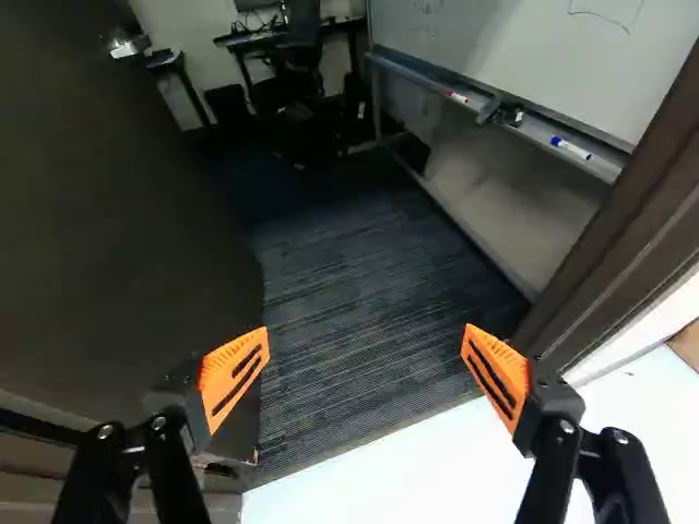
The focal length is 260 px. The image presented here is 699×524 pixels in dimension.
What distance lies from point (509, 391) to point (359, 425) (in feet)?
3.061

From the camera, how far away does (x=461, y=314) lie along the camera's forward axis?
1160 mm

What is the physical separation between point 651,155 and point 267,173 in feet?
7.594

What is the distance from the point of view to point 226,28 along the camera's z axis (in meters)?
2.350

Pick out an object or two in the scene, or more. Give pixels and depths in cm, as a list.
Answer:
- door (120, 218): 49.9 cm
- desk (252, 43): 205.6 cm
- chair (300, 34): 173.3 cm
- whiteboard (493, 38): 82.6 cm

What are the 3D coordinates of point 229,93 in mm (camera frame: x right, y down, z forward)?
(-1300, -1806, 2568)

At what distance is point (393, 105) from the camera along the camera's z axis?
89.53 inches

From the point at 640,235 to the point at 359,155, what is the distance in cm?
213.2

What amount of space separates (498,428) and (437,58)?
1486 mm

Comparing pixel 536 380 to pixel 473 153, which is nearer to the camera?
pixel 536 380

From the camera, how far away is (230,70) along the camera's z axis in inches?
101.82

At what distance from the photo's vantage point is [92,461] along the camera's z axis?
8.7 cm

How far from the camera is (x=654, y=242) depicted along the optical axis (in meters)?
0.335

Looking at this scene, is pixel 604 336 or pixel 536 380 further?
pixel 604 336

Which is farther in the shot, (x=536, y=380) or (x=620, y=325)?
(x=620, y=325)

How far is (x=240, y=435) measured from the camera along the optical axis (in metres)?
0.814

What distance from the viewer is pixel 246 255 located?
4.023 feet

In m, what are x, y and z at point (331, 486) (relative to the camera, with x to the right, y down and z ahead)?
(-0.091, 0.680, 0.824)
